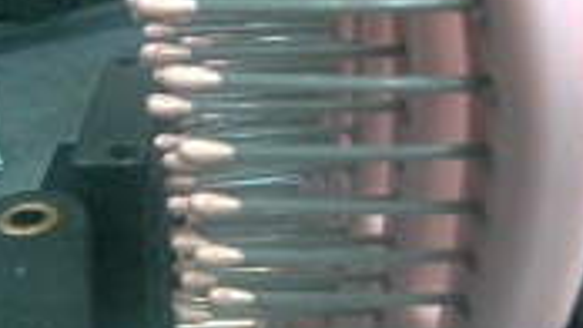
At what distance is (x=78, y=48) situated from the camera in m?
1.77

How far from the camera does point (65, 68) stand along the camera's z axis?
1693mm

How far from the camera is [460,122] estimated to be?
6.2 centimetres

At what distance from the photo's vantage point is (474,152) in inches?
2.45

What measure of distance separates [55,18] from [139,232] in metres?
1.92

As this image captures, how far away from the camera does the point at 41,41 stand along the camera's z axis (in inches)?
69.74

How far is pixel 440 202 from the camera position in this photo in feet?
0.22

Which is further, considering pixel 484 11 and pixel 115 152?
pixel 115 152

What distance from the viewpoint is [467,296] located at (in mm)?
69

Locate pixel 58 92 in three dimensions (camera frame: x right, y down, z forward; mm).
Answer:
(-536, -165, 1621)

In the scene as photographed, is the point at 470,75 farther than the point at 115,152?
No

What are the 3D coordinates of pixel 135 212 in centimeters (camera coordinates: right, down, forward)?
(-1.8, 0.5, 8.3)

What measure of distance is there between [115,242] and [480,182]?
0.04 metres

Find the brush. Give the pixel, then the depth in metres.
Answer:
(504, 15), 0.055 metres

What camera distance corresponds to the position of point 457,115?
62mm
